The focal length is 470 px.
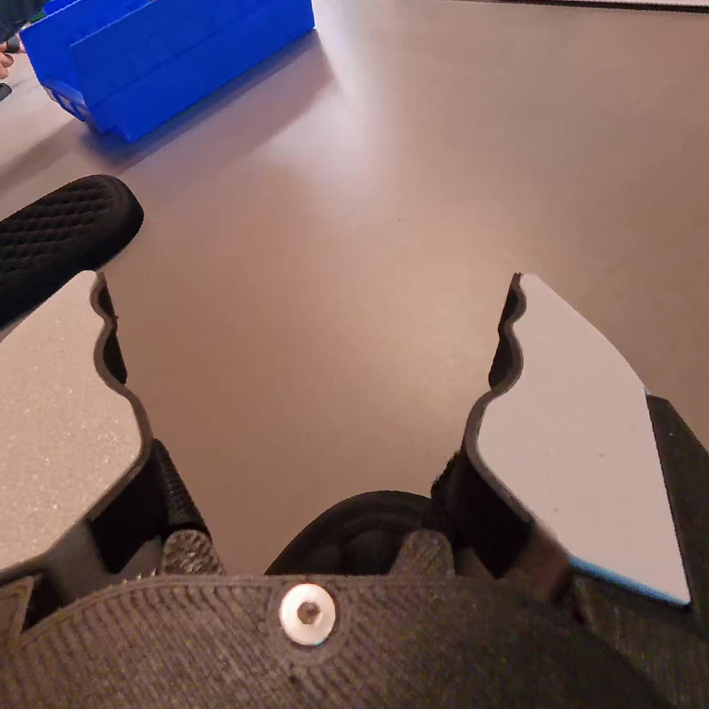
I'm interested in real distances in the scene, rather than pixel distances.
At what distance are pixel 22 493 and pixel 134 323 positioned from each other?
236mm

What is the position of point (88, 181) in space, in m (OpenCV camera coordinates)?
(-0.233, -0.151, 0.367)

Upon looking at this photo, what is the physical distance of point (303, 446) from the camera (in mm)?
208

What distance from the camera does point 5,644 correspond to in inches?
2.03

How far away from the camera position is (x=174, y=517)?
19.9 cm

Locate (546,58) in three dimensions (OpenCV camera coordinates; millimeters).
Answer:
(145, -228, 344)

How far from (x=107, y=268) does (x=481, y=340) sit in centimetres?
26.3

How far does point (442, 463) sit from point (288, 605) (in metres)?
0.143

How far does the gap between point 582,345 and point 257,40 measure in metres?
0.523

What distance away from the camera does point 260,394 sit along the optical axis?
22.8 centimetres

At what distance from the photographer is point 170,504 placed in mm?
203

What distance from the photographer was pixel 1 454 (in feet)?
0.225

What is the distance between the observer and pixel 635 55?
31.8 centimetres

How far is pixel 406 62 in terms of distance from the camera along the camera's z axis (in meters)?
0.397

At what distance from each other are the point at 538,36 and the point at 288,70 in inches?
9.40

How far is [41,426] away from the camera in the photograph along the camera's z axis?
73mm

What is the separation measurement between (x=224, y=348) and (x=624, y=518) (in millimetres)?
210

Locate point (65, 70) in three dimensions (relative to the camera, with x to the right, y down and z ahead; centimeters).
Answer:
(-36.3, -35.7, 50.8)
